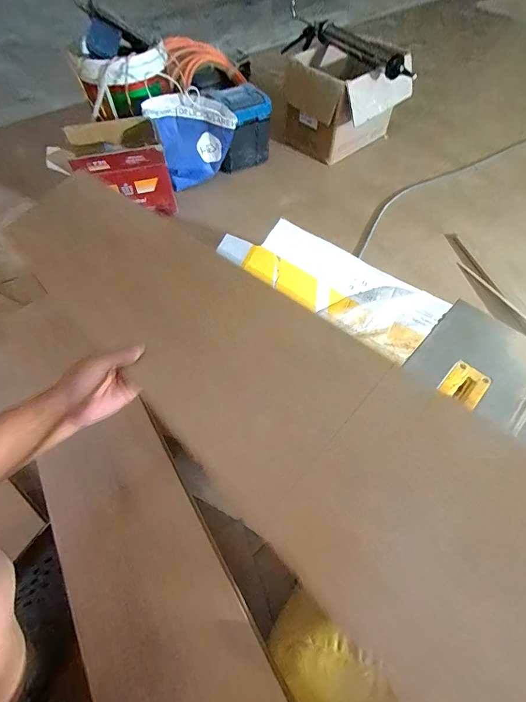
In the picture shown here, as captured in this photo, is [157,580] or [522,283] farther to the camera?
[522,283]

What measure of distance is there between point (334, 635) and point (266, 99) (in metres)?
1.268

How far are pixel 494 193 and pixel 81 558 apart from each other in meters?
1.420

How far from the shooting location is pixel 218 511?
0.628 meters

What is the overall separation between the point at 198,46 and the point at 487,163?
3.527 feet

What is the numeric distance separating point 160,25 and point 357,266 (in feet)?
7.822

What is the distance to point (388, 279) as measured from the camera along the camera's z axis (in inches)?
33.37

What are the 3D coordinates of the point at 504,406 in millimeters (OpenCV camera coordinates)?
(329, 76, 446)

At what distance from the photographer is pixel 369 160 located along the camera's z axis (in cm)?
116.6

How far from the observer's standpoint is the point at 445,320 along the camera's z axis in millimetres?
522

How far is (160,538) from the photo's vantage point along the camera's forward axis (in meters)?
0.496

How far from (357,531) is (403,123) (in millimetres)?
1382

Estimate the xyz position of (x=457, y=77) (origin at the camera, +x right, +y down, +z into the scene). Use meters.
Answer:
(0.819, -1.153, 1.382)

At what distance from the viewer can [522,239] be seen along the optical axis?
3.258 feet

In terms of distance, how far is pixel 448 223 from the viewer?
3.320ft

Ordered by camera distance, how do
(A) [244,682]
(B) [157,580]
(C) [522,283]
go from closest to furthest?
(A) [244,682]
(B) [157,580]
(C) [522,283]

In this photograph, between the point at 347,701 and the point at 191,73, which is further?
the point at 191,73

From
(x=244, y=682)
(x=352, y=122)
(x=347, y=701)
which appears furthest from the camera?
(x=352, y=122)

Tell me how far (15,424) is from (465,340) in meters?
0.617

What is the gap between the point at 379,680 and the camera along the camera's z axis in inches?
13.86

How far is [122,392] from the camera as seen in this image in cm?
43.1

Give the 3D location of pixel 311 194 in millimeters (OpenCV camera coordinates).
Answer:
(174, -556, 1163)

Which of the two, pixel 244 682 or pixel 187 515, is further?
pixel 187 515
